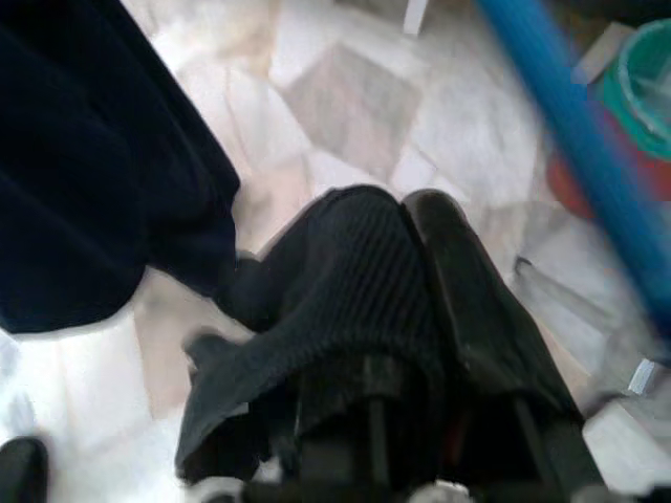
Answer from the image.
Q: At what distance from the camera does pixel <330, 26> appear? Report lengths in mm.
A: 933 mm
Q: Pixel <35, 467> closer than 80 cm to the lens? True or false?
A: true
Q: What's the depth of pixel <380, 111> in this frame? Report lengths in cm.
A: 86.6 cm
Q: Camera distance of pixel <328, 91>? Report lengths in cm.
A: 87.2 cm
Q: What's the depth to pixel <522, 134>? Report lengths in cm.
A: 87.1 cm
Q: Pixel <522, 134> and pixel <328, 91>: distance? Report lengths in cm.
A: 40.6 cm
